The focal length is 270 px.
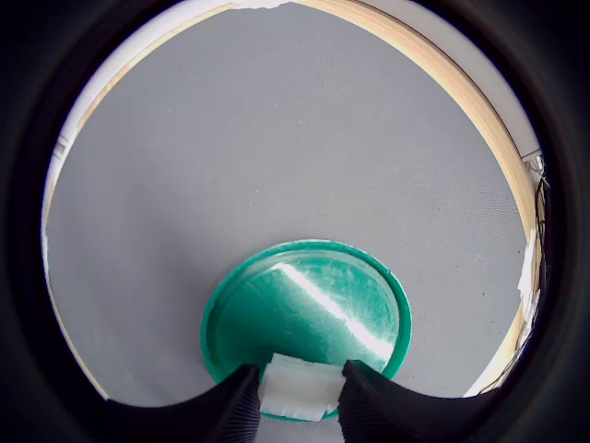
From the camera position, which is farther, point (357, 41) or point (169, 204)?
point (357, 41)

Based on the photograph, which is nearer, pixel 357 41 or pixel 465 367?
pixel 465 367

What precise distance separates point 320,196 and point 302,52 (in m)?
0.089

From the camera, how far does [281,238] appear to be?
99mm

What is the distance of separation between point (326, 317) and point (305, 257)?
25 millimetres

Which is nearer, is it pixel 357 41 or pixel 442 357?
pixel 442 357

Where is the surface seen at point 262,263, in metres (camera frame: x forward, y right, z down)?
(0.092, -0.012, 0.012)

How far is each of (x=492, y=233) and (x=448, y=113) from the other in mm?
81

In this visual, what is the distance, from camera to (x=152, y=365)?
3.37 inches

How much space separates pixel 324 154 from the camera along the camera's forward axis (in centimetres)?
10.4

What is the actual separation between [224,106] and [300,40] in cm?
7.1

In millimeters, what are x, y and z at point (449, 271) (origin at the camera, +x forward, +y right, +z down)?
(103, 73, 21)

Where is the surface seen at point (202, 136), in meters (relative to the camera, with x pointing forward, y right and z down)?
(0.101, -0.042, -0.041)

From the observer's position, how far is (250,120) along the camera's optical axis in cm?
10.4

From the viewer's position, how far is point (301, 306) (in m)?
0.093

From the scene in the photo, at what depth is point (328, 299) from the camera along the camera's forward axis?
0.307 feet

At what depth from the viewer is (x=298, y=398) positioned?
0.217 feet

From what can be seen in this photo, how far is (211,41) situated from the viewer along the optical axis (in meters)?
0.110

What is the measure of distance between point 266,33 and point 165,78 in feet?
0.232

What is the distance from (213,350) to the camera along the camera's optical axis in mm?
88
